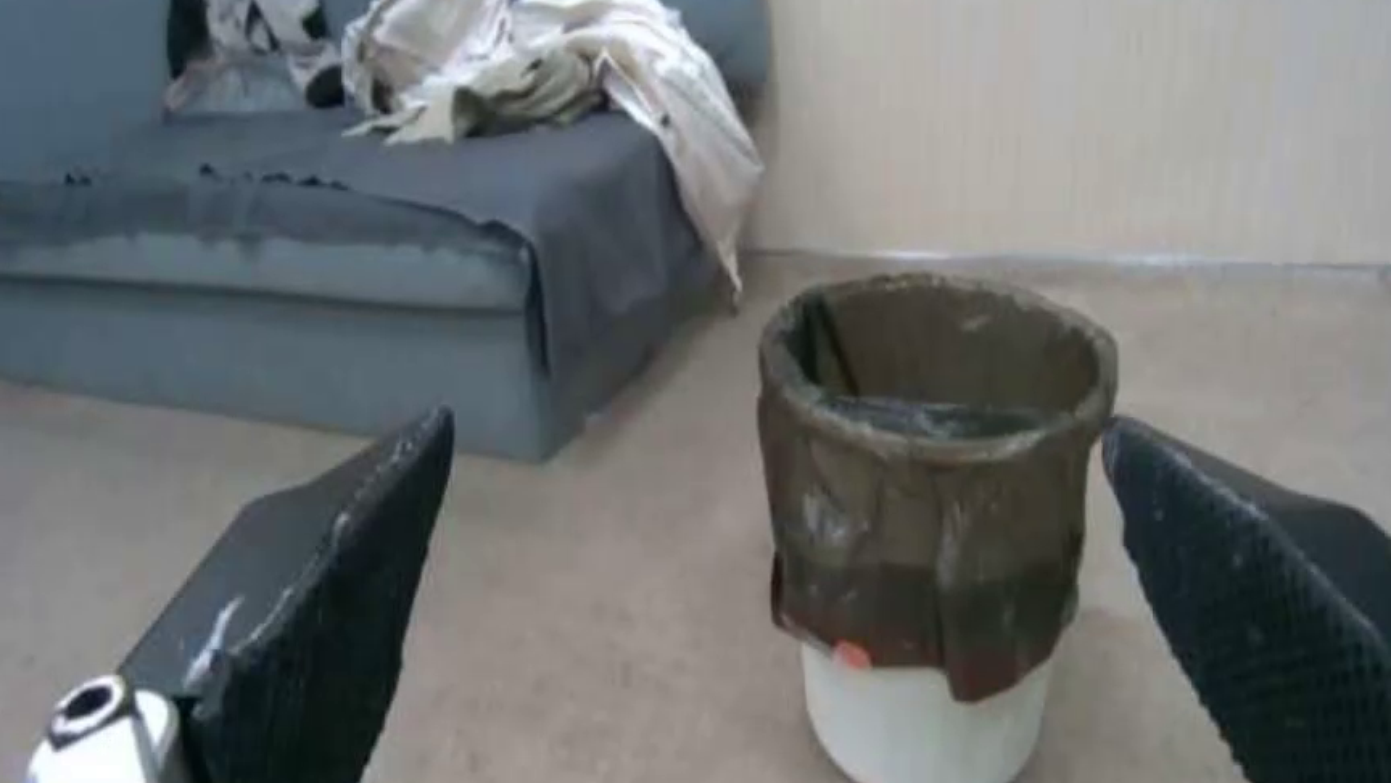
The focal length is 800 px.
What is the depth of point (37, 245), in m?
1.277
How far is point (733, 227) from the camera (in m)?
1.343
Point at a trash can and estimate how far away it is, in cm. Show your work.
Position in the image: (931, 529)
Endpoints: (771, 517), (1079, 564)
Size in the image = √((1079 - 771)² + (564 - 517)²) = 312 px
Real size ≈ 21.1 cm
Distance from the camera = focal length × real size / size in the image = 800 × 21.1 / 312 = 54.1 cm
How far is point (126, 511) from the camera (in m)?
1.043
